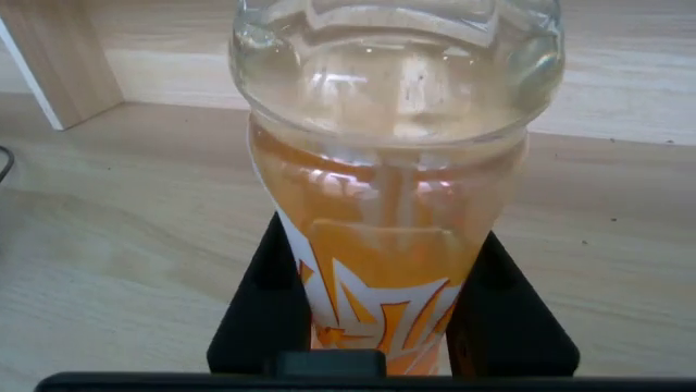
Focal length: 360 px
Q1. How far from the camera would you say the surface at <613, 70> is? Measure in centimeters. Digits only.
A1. 33.6

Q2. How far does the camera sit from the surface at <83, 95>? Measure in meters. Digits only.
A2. 0.501

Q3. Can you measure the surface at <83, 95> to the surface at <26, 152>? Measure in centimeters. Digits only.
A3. 11.5

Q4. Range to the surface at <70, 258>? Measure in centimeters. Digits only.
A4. 27.7

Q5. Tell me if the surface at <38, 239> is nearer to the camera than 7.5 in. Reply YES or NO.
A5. NO.

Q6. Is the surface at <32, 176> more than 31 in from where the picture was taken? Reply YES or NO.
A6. NO.

